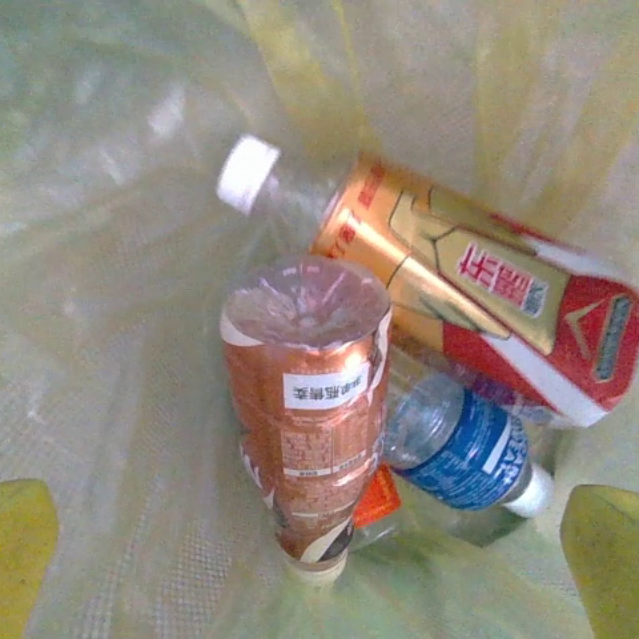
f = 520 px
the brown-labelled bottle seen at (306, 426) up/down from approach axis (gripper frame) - down: 3.3 cm
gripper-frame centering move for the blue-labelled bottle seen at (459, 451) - right: 7.5 cm and down: 10.1 cm
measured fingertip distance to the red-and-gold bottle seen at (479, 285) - 13.1 cm
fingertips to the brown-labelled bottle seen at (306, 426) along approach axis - 6.5 cm
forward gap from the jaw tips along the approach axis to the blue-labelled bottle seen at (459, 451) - 13.1 cm
